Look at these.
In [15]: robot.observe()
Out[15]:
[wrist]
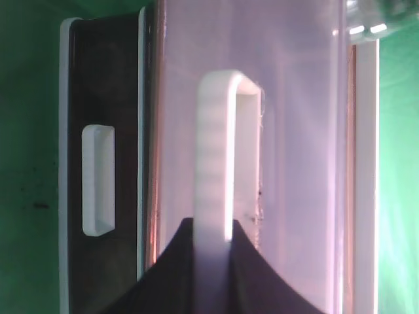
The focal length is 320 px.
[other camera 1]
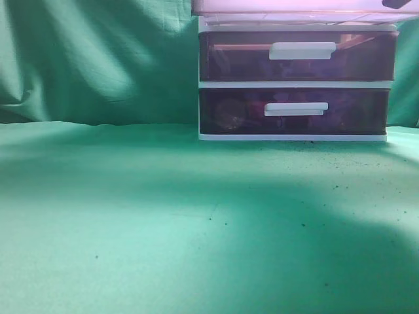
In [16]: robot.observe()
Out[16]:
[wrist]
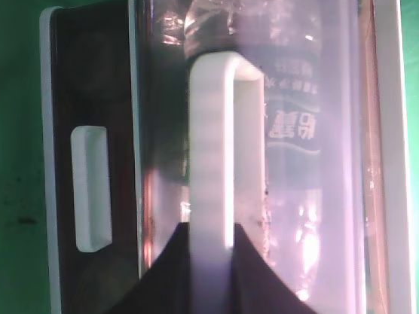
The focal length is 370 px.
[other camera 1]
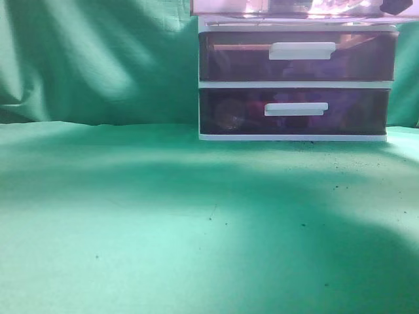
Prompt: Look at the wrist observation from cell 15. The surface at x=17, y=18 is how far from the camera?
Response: 27.6 centimetres

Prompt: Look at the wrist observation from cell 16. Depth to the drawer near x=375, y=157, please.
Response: 24.8 centimetres

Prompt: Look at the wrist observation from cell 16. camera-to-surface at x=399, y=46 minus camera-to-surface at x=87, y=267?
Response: -7.5 centimetres

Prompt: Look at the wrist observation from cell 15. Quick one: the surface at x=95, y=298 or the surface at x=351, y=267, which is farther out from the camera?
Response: The surface at x=95, y=298

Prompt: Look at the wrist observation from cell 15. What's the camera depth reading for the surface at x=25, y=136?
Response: 28.0 centimetres

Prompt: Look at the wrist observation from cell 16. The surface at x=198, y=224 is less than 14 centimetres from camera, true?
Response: Yes

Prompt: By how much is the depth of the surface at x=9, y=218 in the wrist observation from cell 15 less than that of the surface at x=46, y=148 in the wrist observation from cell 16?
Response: 5.5 centimetres

